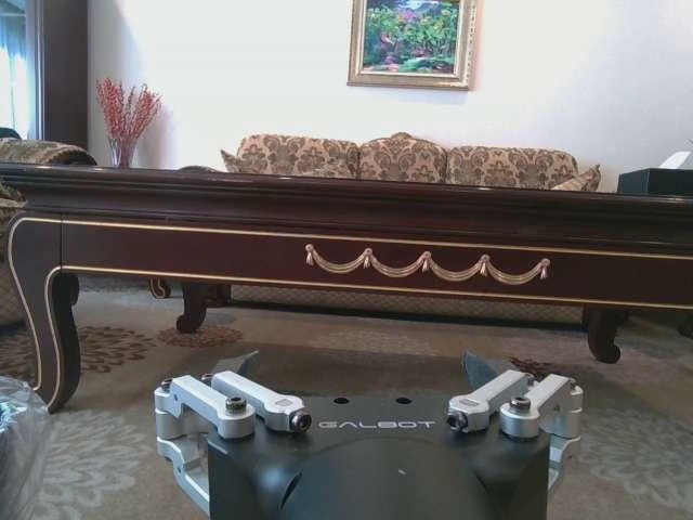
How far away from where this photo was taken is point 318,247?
80.5 cm

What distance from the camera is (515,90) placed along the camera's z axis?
2.720m

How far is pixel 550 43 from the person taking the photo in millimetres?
2682

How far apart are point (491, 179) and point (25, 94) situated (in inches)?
112.00

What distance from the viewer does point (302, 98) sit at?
2.815 meters

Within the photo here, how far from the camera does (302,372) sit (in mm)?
1223

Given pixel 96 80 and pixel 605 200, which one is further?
pixel 96 80

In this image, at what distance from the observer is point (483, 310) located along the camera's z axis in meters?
1.906

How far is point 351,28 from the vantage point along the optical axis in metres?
2.750

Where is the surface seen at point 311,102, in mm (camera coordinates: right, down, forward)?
(-199, -1069, 2813)

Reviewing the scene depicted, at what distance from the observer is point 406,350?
1498 millimetres

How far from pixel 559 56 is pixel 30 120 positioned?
329.8 cm

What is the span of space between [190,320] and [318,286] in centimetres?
91.6

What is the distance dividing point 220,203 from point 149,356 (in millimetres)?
699

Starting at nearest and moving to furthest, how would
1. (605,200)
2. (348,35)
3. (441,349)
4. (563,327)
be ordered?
1. (605,200)
2. (441,349)
3. (563,327)
4. (348,35)

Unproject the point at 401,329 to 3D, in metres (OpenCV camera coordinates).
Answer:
(0.253, 0.282, 1.795)

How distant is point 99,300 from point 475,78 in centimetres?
255.1

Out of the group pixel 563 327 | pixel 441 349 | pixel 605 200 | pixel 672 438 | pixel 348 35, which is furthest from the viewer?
pixel 348 35

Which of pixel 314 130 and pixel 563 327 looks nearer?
pixel 563 327

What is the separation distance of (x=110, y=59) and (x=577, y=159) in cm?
318.5

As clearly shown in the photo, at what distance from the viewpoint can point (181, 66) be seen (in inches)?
111.93

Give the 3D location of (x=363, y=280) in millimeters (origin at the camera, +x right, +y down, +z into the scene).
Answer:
(42, 32, 809)

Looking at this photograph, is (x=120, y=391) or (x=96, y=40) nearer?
(x=120, y=391)
